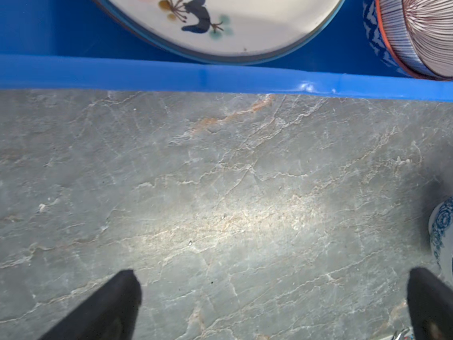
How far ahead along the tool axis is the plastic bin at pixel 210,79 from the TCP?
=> About 2.6 inches.
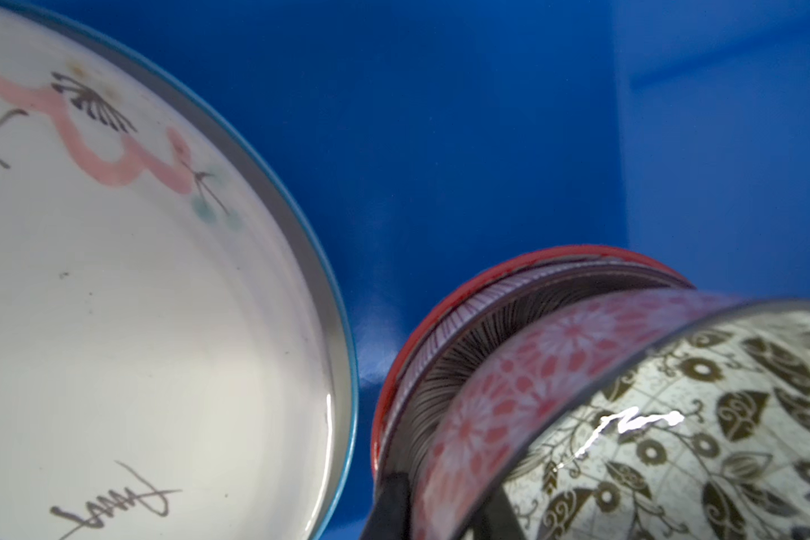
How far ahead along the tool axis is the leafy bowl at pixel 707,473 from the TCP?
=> About 0.7 inches.
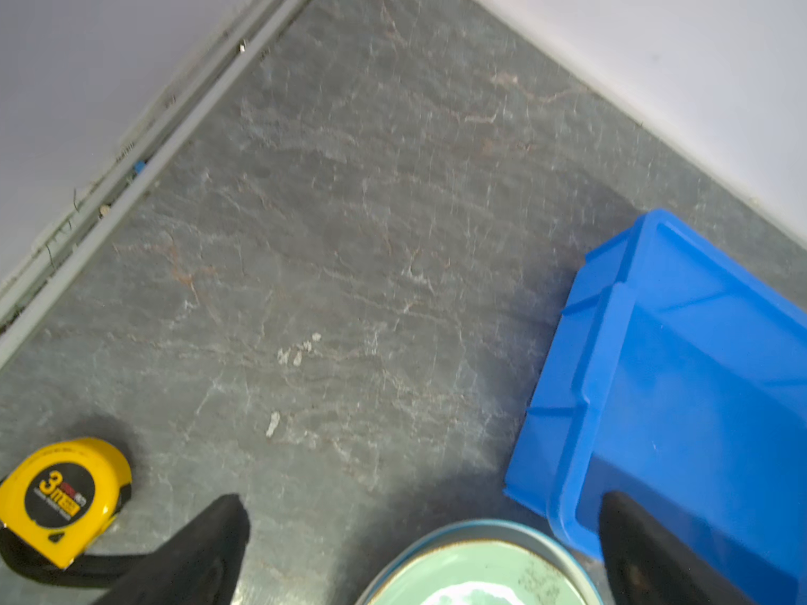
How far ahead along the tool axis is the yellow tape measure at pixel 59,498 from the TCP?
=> About 3.3 inches.
